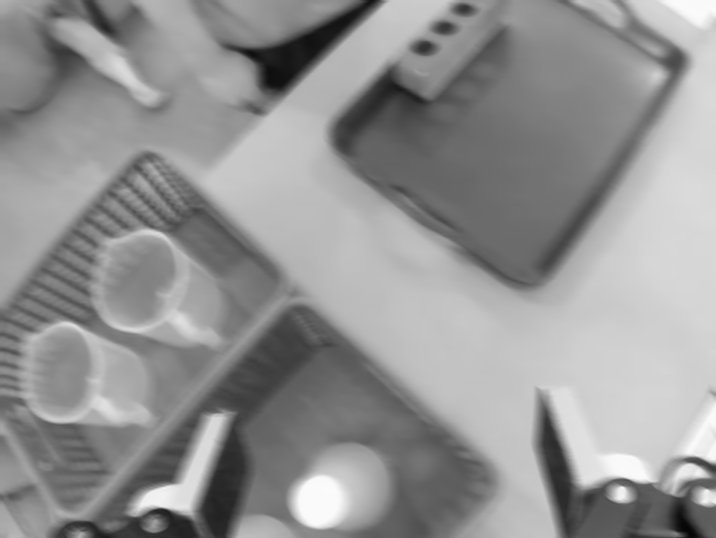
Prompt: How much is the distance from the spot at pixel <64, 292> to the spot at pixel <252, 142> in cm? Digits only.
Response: 28.2

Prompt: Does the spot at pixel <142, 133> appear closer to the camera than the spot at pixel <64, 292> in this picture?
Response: no

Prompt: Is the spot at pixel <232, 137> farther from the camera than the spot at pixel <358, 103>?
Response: yes

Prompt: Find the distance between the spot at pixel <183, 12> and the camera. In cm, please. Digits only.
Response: 64.6

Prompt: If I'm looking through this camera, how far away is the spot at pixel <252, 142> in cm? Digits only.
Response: 63.3

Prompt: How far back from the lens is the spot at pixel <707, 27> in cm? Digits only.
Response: 59.5

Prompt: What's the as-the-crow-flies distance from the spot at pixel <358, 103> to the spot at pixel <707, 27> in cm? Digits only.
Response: 51.6

